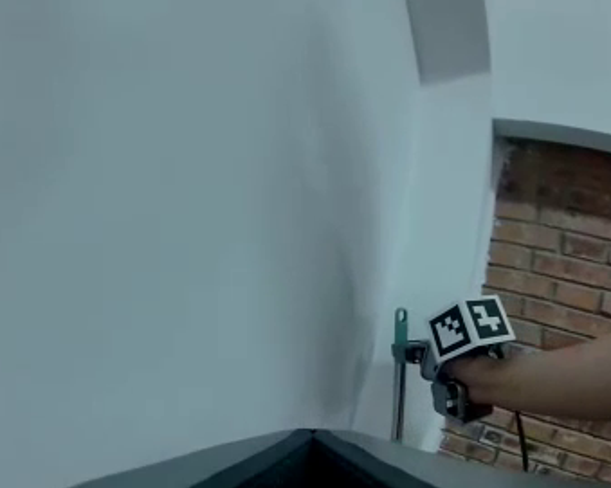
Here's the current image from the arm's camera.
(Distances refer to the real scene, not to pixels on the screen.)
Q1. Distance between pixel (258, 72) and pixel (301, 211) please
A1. Best guess: 5.3 inches.

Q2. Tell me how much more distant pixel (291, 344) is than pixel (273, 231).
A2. About 1.8 inches.

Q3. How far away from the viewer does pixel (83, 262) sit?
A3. Its depth is about 4.9 inches.

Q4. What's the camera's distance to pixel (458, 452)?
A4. Looks like 21.6 inches.

